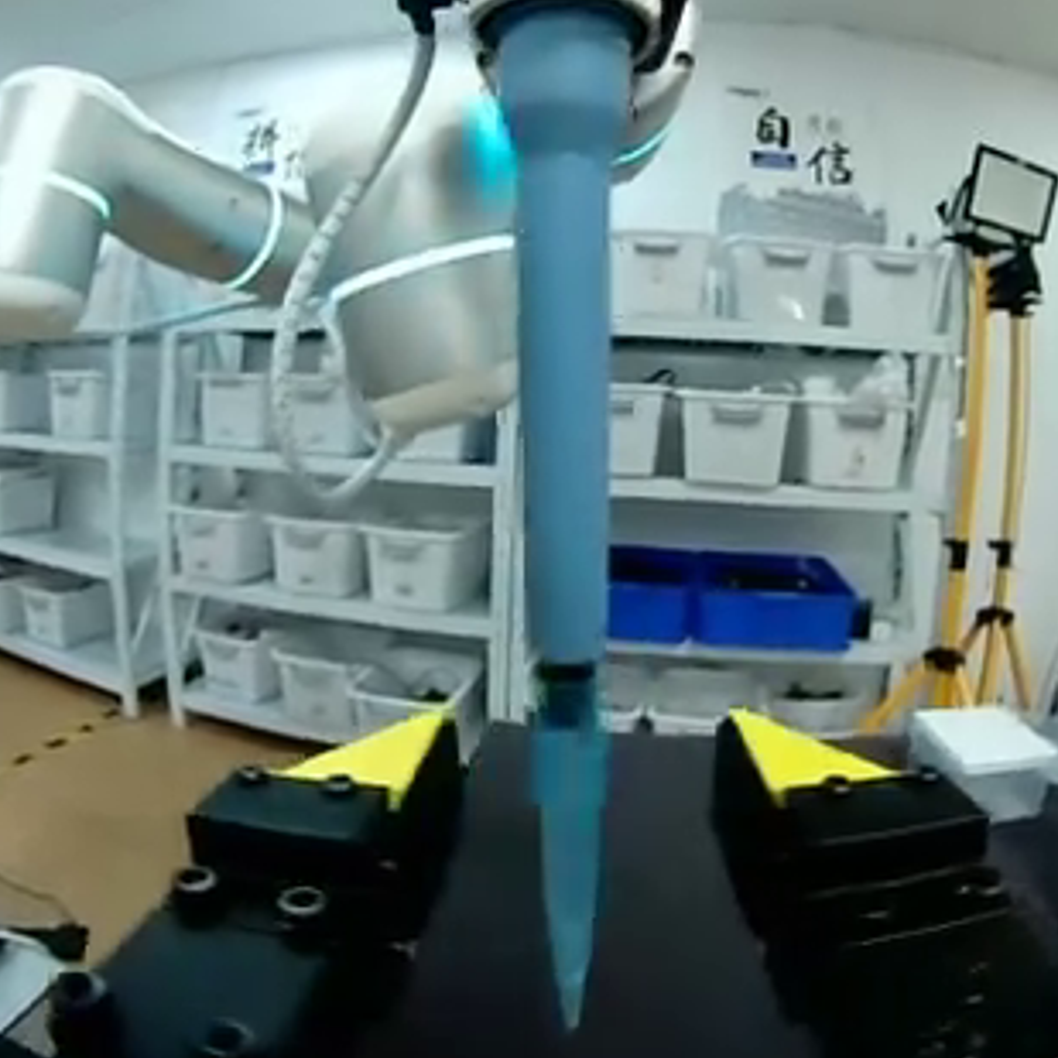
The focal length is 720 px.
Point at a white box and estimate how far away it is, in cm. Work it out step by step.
Position in the image: (734, 429)
Edge pixels: (686, 438), (785, 438)
Span in the image = 785 − 686 = 99 px
Physical span ≈ 24.8 cm
Distance = focal length × physical span / span in the image = 720 × 24.8 / 99 = 180.4 cm
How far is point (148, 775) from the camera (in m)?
1.702
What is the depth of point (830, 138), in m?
2.301
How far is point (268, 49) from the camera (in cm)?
252.8
